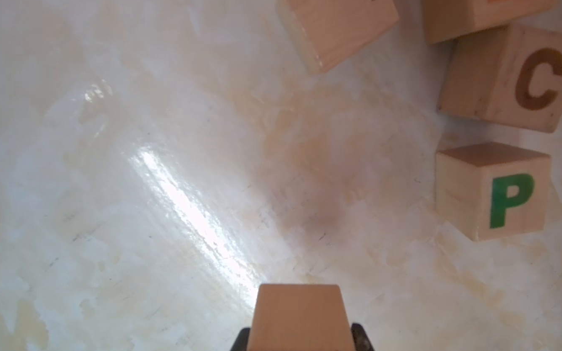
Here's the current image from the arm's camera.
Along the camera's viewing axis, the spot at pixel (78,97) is 12.0 cm out.
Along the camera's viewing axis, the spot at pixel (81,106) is 12.1 cm out.
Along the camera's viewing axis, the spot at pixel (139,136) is 12.5 cm out.
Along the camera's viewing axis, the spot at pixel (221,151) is 12.7 cm out.
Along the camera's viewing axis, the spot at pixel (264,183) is 13.1 cm out.
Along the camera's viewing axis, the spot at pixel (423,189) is 13.4 cm out.
